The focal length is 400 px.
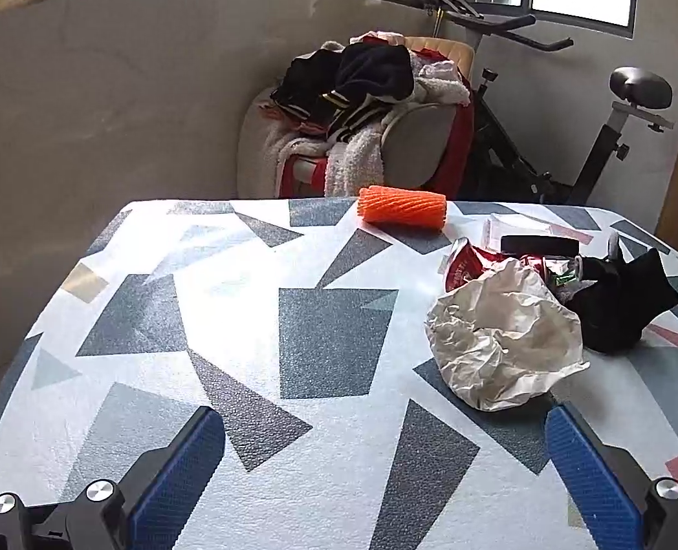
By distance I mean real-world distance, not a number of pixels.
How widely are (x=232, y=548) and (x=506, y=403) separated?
202 mm

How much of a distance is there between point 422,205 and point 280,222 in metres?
0.193

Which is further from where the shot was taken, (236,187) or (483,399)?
(236,187)

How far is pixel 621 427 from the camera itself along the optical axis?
0.231m

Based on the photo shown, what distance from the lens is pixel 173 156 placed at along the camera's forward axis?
1.099 m

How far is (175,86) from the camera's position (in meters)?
1.000

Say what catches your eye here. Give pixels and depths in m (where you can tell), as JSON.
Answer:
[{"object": "orange foam net", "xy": [400, 205]}, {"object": "table", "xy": [321, 355], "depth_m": 0.313}, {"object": "red crushed wrapper", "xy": [465, 267], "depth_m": 0.353}, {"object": "crumpled white paper", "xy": [505, 345], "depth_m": 0.279}, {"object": "exercise bike", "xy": [598, 161], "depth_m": 0.977}, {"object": "black bag", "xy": [622, 302], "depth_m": 0.306}]

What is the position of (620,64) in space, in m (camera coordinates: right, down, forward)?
(0.941, -0.755, 0.978)

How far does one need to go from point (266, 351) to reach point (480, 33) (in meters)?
1.279

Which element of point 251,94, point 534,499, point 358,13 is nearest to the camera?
point 534,499

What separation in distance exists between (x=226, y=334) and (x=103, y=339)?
121 millimetres

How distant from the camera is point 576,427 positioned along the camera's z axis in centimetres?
8.8

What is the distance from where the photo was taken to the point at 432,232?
52.4cm

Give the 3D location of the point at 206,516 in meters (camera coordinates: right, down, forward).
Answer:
(-0.080, 0.136, 0.189)

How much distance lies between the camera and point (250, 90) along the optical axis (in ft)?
3.783

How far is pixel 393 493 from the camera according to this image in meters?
0.207

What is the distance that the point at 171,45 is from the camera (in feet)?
3.050

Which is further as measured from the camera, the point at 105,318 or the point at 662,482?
the point at 105,318
